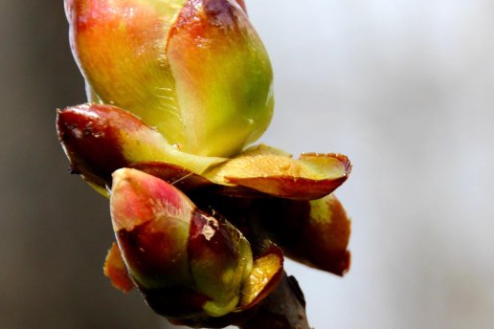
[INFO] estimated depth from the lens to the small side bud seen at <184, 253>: 11 cm
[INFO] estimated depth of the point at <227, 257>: 12 cm
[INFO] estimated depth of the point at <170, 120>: 12 cm
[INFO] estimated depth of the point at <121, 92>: 12 cm
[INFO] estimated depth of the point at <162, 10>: 12 cm
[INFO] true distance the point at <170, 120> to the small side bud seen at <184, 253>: 1 cm
